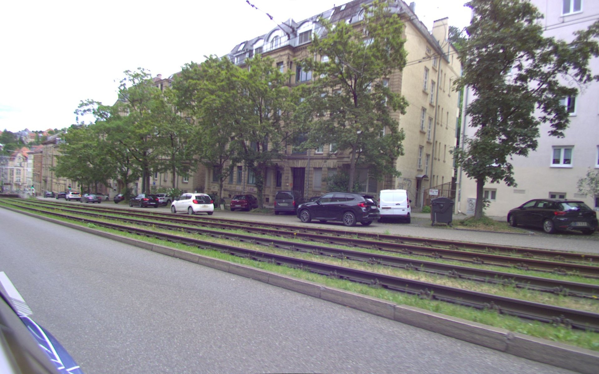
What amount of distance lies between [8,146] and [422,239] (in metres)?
41.1

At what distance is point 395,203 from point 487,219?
14.1 ft

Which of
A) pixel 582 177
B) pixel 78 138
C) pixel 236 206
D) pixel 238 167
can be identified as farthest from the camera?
pixel 78 138

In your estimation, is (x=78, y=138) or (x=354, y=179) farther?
(x=78, y=138)

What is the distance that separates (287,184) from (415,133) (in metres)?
12.6

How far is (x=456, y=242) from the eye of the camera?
8342 millimetres

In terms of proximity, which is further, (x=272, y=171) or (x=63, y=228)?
(x=272, y=171)

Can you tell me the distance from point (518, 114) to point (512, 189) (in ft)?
22.2

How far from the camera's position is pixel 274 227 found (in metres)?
10.6

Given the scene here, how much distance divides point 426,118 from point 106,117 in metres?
34.6

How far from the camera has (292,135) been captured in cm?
2668

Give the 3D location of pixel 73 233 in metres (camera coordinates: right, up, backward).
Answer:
(-6.98, -1.47, -9.82)

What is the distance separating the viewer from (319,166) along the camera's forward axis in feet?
93.6

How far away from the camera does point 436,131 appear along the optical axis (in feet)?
99.8

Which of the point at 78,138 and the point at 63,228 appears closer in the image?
the point at 63,228

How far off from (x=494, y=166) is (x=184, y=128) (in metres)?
27.0

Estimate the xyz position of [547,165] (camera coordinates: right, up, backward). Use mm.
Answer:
(14339, 1094, -17624)

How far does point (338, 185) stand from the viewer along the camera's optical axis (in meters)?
19.8

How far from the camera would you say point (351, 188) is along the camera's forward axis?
1900 cm

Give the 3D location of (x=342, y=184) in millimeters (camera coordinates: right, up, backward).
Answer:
(3064, 85, -19906)

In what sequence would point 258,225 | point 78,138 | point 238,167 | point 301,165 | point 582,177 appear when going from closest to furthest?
point 258,225, point 582,177, point 301,165, point 238,167, point 78,138

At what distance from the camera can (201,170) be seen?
4378 cm

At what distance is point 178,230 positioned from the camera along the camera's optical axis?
10943 mm
